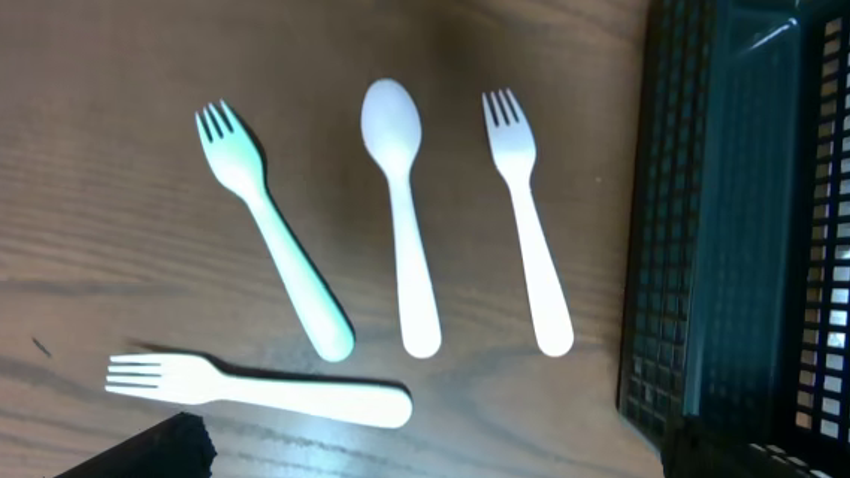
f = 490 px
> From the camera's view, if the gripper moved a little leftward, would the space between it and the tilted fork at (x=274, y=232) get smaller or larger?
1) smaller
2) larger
1)
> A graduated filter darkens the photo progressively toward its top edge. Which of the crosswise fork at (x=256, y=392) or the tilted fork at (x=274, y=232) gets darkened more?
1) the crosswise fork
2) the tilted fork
2)
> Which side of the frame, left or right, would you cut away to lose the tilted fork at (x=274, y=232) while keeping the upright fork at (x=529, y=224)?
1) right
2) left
2)
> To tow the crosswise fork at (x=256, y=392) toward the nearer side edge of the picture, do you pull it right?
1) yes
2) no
2)
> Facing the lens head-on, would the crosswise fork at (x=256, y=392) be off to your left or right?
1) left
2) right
2)
